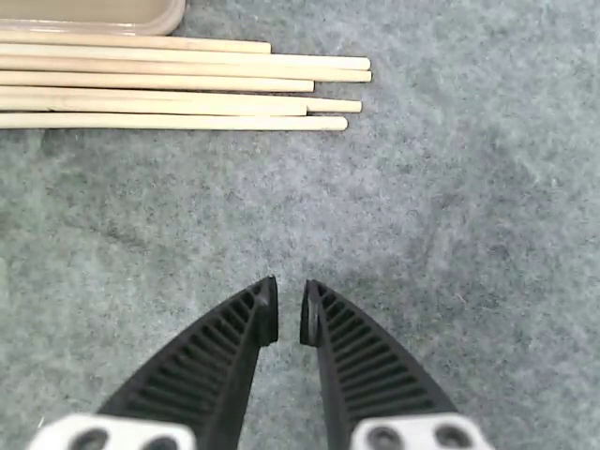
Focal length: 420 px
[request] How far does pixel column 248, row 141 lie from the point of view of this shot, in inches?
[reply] 6.8 inches or so.
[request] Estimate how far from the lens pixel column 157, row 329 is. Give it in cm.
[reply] Around 14.7 centimetres.
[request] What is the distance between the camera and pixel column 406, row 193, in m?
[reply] Its depth is about 0.170 metres.
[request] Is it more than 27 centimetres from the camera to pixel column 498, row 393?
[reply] no
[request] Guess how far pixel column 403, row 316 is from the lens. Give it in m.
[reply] Estimated at 0.154 metres.
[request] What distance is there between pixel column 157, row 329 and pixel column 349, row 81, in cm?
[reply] Roughly 12.5 centimetres.
